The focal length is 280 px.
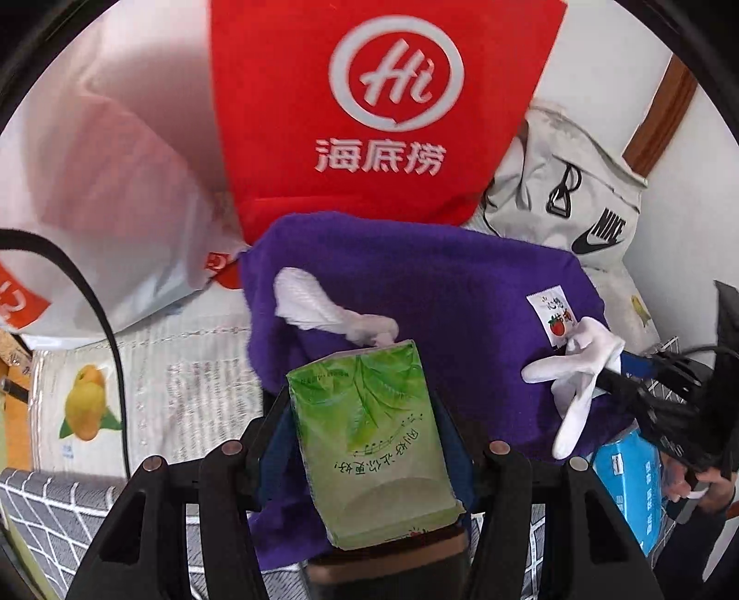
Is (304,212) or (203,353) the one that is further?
(304,212)

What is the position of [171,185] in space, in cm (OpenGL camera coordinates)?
(-12.9, 9.0, -14.0)

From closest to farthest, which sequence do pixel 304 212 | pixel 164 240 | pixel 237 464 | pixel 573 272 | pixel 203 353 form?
1. pixel 237 464
2. pixel 164 240
3. pixel 203 353
4. pixel 304 212
5. pixel 573 272

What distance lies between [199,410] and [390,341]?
140mm

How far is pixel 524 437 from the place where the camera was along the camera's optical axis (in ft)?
0.611

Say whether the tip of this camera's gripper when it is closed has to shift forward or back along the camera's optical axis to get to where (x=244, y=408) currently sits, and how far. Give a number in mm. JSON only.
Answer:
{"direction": "forward", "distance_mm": 42}

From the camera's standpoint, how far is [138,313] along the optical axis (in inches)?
6.18

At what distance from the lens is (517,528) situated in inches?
1.75

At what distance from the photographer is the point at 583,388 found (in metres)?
0.151

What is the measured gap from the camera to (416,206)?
230 millimetres

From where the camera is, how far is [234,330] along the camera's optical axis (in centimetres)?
19.6

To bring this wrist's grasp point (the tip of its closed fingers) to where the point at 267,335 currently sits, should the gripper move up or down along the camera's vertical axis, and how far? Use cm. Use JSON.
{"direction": "up", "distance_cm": 2.7}

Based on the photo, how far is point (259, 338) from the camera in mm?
158

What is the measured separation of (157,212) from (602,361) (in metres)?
0.321

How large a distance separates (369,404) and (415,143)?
0.582 feet

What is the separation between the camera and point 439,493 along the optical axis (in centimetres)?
8.5

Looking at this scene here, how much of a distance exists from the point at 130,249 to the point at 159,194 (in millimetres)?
40

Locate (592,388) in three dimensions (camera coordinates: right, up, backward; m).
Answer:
(0.161, -0.047, -0.149)

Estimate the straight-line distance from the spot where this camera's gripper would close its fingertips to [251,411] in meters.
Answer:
0.090

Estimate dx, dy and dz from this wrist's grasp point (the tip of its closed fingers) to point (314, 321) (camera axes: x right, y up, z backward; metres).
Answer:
(-0.030, 0.034, -0.040)

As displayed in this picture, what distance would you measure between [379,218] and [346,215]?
0.033 meters

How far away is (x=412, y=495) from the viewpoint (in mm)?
84

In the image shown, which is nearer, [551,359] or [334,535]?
[334,535]

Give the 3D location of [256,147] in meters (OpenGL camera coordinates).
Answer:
(-0.072, 0.116, -0.154)

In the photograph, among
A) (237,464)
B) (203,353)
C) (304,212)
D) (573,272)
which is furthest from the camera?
(573,272)

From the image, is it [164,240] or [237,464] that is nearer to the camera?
[237,464]
